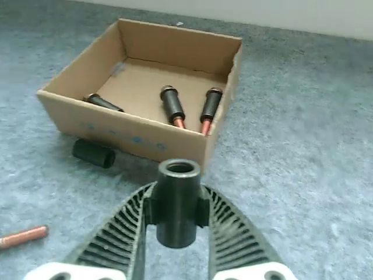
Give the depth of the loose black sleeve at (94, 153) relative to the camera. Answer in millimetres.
I'd say 231 mm.
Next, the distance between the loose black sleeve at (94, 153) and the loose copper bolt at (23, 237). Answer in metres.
The distance is about 0.080 m.
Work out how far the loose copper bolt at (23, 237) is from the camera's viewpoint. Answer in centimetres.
The loose copper bolt at (23, 237) sits about 19.1 cm away.
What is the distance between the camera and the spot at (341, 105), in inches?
The spot at (341, 105) sits about 11.4 in away.
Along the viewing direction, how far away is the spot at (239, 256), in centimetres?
Estimated at 8.0 cm.
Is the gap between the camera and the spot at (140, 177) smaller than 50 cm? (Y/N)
Y.
